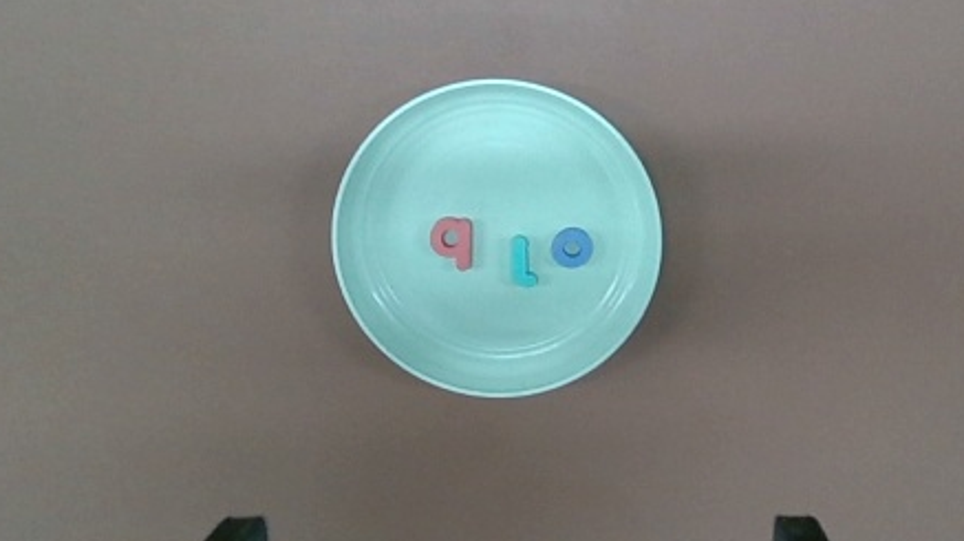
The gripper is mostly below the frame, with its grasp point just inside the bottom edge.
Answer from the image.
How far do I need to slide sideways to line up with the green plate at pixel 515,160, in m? left by 0.03
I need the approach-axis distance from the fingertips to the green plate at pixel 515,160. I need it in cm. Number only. 36
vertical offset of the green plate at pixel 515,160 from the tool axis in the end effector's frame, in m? up by 0.06
